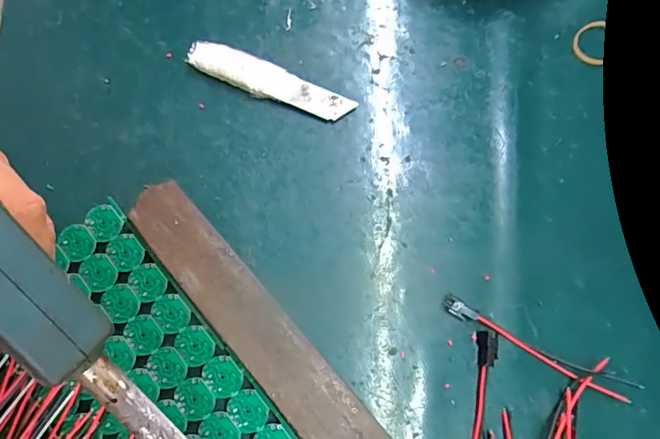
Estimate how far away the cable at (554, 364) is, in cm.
24.0
